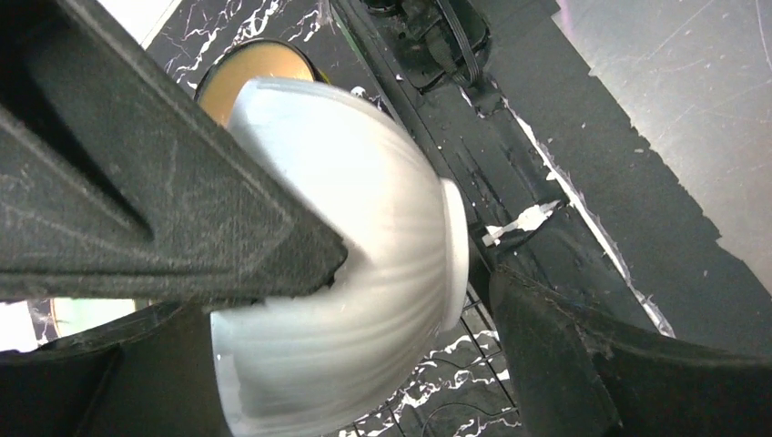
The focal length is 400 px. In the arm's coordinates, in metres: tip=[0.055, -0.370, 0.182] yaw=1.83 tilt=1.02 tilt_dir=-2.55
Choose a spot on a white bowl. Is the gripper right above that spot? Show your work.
White bowl: pixel (317, 352)
Where the gripper would land: (372, 269)
Gap right in the picture ≈ 0.021 m (as if seen from straight overhead; perspective puts the point's pixel left of the landing spot)
Gap up in the picture ≈ -0.014 m
Picture right, in the arm's axes = (cos(yaw), sin(yaw)) = (cos(1.83), sin(1.83)) = (-0.256, 0.967)
Picture up, in the arm's axes = (-sin(yaw), cos(yaw)) = (-0.967, -0.256)
Move = gap right * picture right + gap up * picture up = 0.021 * (-0.256, 0.967) + (-0.014) * (-0.967, -0.256) = (0.008, 0.024) m
New position = tip + move = (0.055, -0.370) + (0.008, 0.024) = (0.063, -0.346) m
Length of the move = sqrt(0.008^2 + 0.024^2) = 0.025 m
Lined up (within 0.02 m)? 0.025 >= 0.02, so no
